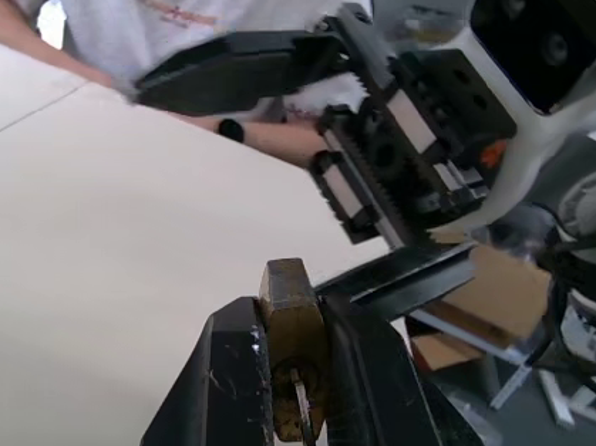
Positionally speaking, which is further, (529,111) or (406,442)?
(529,111)

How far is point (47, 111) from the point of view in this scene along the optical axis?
1.692 ft

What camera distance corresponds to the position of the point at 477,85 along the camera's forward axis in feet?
0.512

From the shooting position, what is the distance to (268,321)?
0.299 ft

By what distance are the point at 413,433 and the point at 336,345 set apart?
24 mm

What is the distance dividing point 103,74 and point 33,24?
12.6 cm

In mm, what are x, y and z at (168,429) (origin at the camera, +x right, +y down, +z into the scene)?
(-15, 25, 63)

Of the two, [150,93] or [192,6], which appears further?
[192,6]

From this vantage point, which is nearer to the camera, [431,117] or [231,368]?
[231,368]

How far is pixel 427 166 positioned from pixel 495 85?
0.087 ft

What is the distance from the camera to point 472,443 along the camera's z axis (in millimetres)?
67

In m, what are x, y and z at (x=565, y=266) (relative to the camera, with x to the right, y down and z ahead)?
(0.126, 0.021, 0.277)

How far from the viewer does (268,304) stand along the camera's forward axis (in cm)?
9.4

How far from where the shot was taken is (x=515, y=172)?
160 mm

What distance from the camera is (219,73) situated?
0.159m

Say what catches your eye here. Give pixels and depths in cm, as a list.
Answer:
- brass padlock (289,341): 9.1 cm

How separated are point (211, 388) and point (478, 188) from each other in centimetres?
11.3

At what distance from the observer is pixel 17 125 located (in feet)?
1.497
